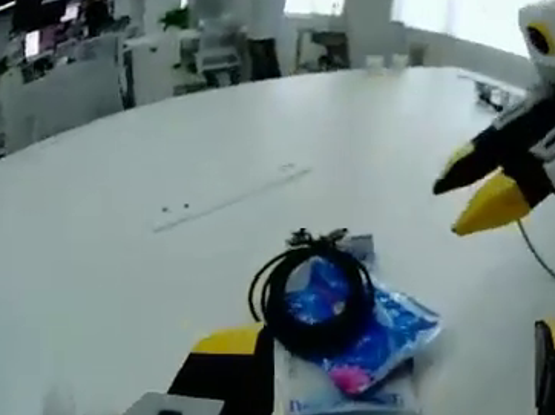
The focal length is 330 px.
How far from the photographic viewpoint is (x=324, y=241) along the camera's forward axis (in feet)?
1.04

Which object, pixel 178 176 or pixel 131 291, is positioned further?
pixel 178 176

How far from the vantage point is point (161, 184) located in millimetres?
529

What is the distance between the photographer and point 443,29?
2033mm

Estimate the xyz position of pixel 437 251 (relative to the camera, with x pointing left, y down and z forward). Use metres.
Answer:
(-0.197, 0.058, 0.368)

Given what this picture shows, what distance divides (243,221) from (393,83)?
95.0cm

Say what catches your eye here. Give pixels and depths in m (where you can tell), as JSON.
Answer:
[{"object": "blue snack packet", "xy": [370, 340], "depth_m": 0.250}, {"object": "white table", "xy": [101, 241]}, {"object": "black cable coil", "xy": [316, 290]}, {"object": "white power strip", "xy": [232, 198], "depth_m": 0.487}]

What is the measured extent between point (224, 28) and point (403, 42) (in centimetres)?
219.6

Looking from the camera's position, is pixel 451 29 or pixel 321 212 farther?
pixel 451 29

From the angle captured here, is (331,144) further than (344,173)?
Yes

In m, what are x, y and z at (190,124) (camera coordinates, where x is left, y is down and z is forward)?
(0.218, -0.188, 0.749)

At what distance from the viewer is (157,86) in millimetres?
2850

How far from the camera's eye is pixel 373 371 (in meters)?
0.23

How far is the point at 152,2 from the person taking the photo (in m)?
4.29

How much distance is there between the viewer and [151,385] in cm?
25.2

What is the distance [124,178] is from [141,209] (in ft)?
0.39

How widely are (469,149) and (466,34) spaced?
2.45 metres

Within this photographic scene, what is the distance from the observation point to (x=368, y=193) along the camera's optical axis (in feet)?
1.59
